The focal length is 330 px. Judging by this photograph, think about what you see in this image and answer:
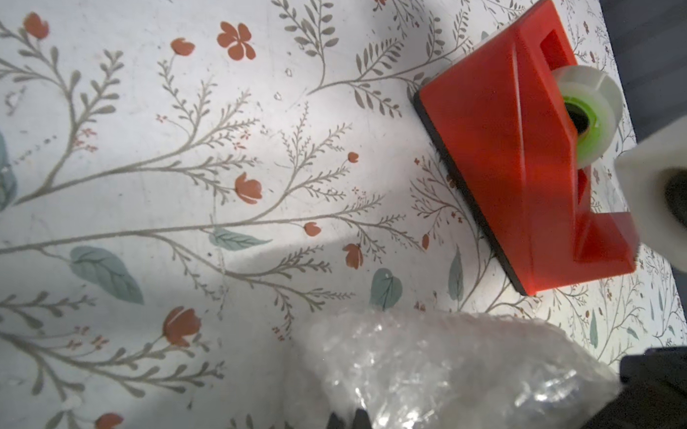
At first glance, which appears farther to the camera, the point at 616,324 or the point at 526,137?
the point at 616,324

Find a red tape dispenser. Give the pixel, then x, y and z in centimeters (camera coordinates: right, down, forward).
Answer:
[505,148], at (8.9, -3.4, 18.5)

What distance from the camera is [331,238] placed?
153 millimetres

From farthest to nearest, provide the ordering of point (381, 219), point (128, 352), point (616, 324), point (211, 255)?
point (616, 324), point (381, 219), point (211, 255), point (128, 352)

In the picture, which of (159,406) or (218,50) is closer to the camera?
(159,406)

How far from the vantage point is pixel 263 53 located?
0.153 m

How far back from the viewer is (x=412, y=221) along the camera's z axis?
0.610ft

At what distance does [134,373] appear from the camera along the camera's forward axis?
100 millimetres

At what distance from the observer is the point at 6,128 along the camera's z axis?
9.7 cm

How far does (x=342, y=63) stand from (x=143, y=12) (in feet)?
0.296

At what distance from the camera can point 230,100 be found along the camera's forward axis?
0.456 feet

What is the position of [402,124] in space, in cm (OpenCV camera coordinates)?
(3.5, -4.8, 19.8)

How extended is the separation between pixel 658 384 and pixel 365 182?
13.0 cm

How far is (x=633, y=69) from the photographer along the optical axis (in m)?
0.525

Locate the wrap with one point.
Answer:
[463, 379]

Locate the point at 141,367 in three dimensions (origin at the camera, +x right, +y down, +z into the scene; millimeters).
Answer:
(-63, 45, 101)

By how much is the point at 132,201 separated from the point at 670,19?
70.6cm

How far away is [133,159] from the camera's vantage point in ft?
0.374
